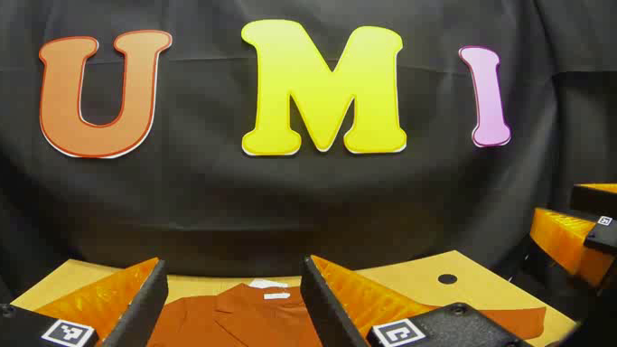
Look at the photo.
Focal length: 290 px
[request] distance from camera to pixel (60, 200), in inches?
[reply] 17.9 inches
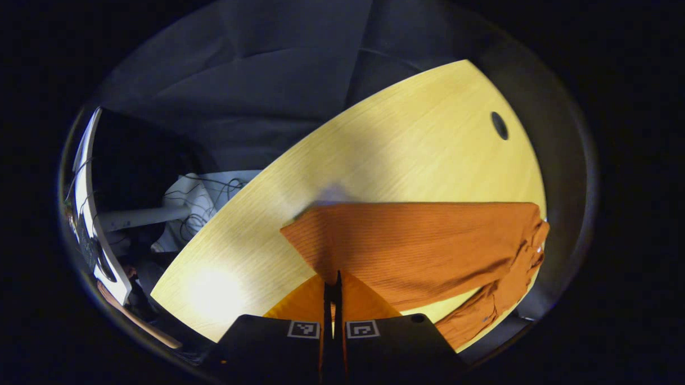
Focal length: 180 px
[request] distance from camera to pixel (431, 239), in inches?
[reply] 5.8 inches
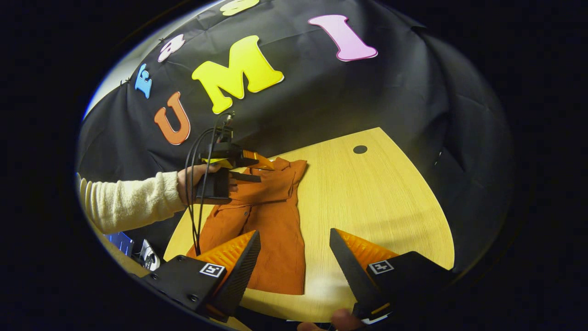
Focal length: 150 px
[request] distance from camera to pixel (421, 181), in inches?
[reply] 12.0 inches
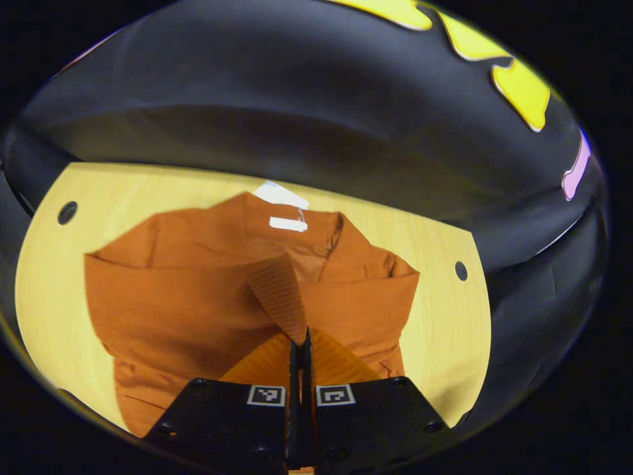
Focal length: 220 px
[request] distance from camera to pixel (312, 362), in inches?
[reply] 3.5 inches
